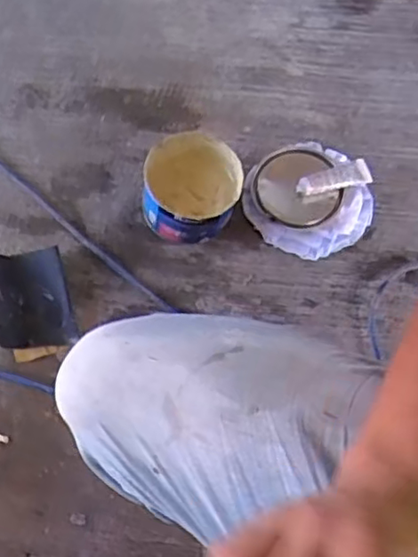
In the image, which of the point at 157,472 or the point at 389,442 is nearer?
the point at 389,442

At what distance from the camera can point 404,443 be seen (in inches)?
14.66

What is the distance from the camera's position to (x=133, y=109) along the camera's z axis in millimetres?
1030

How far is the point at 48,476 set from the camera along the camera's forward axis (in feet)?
2.511

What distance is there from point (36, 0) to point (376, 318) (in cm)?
80.3

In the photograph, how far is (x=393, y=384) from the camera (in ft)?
1.298

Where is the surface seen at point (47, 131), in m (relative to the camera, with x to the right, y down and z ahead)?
(-0.254, -0.229, 0.995)

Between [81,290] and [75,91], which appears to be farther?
[75,91]

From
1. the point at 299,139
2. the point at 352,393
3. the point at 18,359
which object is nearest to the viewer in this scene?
the point at 352,393

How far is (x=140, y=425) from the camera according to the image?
526mm

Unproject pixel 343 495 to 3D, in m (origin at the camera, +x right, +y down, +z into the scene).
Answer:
(0.073, 0.119, 0.346)

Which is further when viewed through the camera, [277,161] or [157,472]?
[277,161]

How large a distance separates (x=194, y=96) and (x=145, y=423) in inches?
26.73

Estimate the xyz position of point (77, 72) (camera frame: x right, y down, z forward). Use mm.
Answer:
(-218, -338, 1060)

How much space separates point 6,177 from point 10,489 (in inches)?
18.20

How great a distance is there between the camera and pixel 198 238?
920 mm

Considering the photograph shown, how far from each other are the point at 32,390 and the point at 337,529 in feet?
1.903

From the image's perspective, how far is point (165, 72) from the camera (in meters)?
1.066

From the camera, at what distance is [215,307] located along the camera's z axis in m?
0.903

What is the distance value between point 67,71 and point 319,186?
1.504ft

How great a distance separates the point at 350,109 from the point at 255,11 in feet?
0.863

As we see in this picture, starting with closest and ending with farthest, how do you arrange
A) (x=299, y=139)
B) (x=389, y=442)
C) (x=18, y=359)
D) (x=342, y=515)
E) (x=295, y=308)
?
(x=342, y=515) < (x=389, y=442) < (x=18, y=359) < (x=295, y=308) < (x=299, y=139)

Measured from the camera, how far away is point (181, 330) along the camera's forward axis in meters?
0.570
